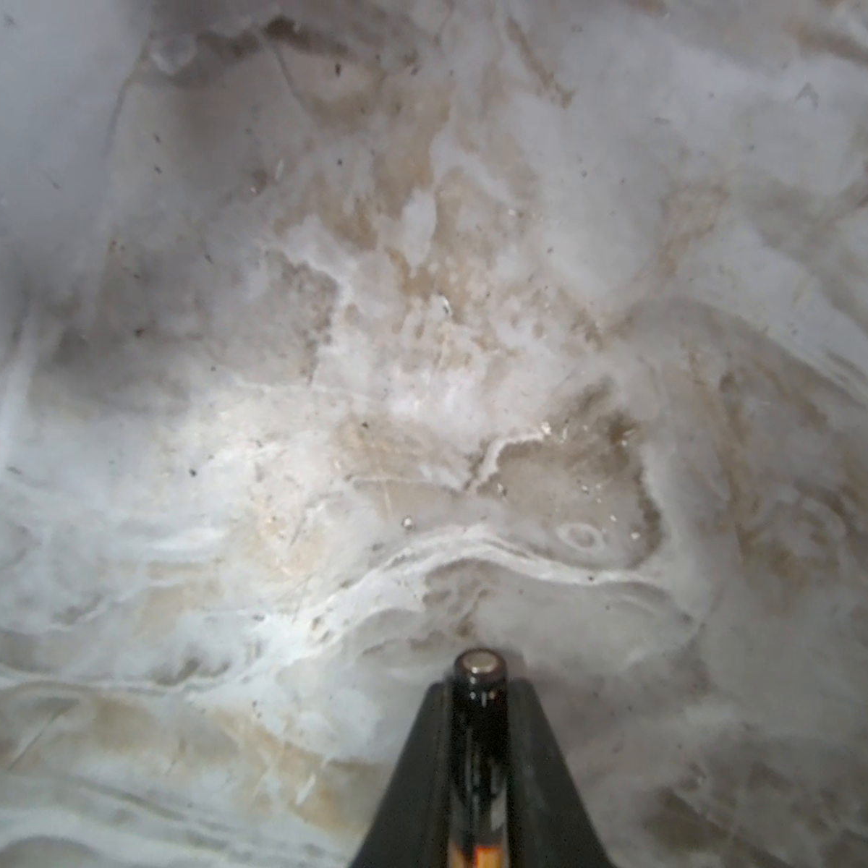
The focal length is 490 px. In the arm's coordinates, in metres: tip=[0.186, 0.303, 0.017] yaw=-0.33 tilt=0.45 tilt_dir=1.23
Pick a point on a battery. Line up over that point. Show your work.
Battery: at (477, 751)
Where the gripper would land: (474, 707)
Error right in the picture ~ 0.001 m
Error up in the picture ~ -0.004 m
Picture right, in the arm's axes = (cos(yaw), sin(yaw)) = (cos(-0.33), sin(-0.33)) = (0.946, -0.324)
Picture up, in the arm's axes = (-sin(yaw), cos(yaw)) = (0.324, 0.946)
Move = error right * picture right + error up * picture up = 0.001 * (0.946, -0.324) + (-0.004) * (0.324, 0.946) = (0.000, -0.004) m
Goal = tip + move = (0.186, 0.303) + (0.000, -0.004) = (0.186, 0.299) m
Length of the move = sqrt(0.000**2 + (-0.004)**2) = 0.004 m
Already lined up (within 0.02 m)? 0.004 < 0.02, so yes
